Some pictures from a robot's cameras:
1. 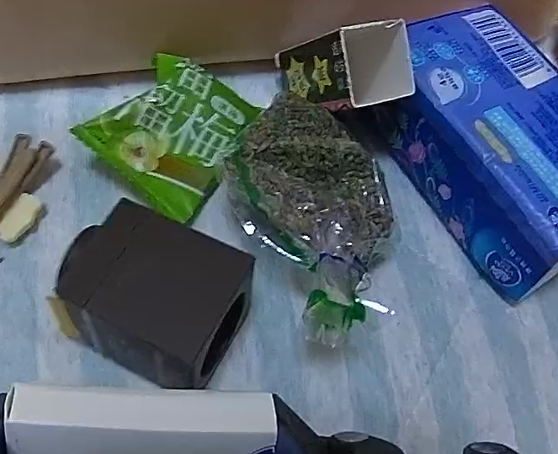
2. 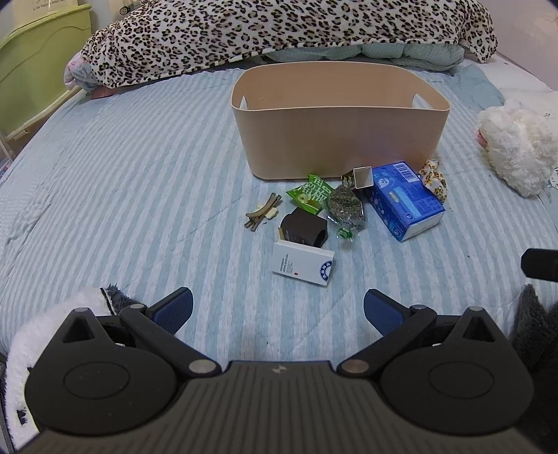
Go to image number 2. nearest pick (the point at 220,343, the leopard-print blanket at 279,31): the point at 220,343
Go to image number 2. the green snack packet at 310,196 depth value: 32 cm
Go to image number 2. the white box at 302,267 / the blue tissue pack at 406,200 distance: 14 cm
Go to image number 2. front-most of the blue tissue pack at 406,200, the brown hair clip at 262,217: the blue tissue pack
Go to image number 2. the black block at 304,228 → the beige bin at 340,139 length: 12 cm
